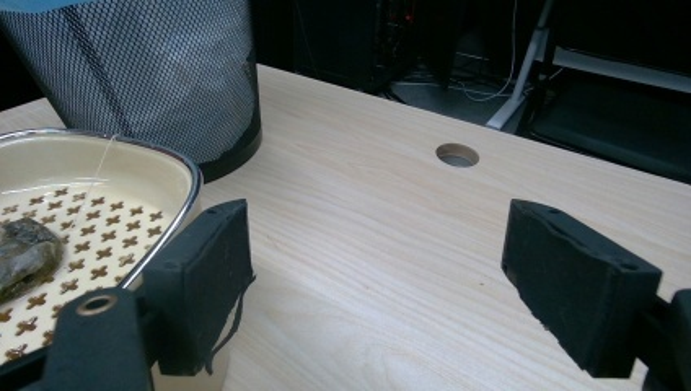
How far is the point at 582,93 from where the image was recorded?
1.016 m

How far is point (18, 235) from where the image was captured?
15.8 cm

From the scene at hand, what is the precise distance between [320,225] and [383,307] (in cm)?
9.7

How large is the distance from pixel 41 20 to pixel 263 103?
277 millimetres

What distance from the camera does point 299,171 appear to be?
0.381 meters

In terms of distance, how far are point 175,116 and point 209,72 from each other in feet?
0.165

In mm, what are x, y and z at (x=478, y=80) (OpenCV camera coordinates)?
(795, -682, 2103)

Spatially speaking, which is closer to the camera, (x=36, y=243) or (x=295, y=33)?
(x=36, y=243)

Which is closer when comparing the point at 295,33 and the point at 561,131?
the point at 561,131

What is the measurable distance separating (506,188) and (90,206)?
13.87 inches

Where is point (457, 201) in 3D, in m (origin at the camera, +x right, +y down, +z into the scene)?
(0.111, 0.006, 0.349)

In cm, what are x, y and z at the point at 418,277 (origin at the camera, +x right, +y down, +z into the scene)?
(5.8, 6.5, 28.0)

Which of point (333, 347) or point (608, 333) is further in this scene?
point (333, 347)

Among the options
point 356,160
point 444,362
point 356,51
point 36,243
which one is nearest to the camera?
point 36,243

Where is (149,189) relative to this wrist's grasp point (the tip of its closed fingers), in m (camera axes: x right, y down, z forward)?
(-0.112, -0.009, 0.074)

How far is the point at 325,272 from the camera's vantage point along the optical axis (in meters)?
0.282

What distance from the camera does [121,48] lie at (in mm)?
264

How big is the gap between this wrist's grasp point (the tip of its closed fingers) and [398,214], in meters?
0.226

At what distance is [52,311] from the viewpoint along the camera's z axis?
0.454 feet

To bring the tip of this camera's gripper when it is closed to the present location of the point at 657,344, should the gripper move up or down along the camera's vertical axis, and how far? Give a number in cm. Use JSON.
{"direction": "down", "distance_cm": 1.9}

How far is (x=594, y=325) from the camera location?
6.7 centimetres

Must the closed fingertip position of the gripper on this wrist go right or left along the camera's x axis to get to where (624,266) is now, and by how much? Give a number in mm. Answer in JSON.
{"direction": "right", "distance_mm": 41}

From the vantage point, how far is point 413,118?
1.570ft

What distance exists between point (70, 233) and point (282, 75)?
0.464 metres

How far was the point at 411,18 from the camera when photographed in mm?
2021

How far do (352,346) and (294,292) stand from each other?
6.0 centimetres

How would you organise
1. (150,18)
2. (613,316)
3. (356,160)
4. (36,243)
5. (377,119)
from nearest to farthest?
(613,316)
(36,243)
(150,18)
(356,160)
(377,119)
